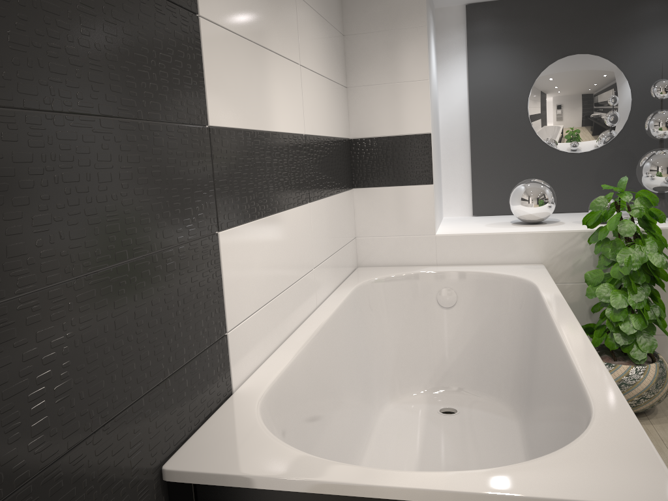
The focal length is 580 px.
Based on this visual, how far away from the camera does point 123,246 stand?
113 centimetres

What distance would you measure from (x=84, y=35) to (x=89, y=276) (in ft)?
1.42

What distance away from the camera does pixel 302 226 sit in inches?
90.5

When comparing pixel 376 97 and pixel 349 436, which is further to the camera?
pixel 376 97

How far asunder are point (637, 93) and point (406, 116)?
1584 mm

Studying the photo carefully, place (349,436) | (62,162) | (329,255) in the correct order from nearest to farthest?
1. (62,162)
2. (349,436)
3. (329,255)

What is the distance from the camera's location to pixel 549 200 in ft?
10.7

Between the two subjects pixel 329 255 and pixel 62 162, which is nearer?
pixel 62 162

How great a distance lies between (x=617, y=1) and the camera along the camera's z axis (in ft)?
11.7

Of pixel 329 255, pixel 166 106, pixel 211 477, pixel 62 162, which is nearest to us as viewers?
pixel 62 162

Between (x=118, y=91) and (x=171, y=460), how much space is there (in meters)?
0.78

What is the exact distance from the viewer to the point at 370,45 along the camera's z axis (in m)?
3.15

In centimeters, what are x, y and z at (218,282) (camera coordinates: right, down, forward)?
(-31, 14, 154)

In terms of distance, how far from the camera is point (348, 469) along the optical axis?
117 centimetres

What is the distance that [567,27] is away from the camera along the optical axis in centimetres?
365

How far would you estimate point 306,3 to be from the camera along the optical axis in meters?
2.48

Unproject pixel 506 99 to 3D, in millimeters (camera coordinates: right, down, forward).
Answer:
(1132, -866, 3792)

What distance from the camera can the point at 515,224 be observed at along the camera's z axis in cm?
340

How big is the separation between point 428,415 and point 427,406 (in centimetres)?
11

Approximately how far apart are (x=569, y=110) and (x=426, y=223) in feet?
4.27

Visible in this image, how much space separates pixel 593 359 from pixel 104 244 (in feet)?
4.49

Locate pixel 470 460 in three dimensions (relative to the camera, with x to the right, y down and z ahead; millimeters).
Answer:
(559, 938, 2365)

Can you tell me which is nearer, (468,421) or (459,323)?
(468,421)
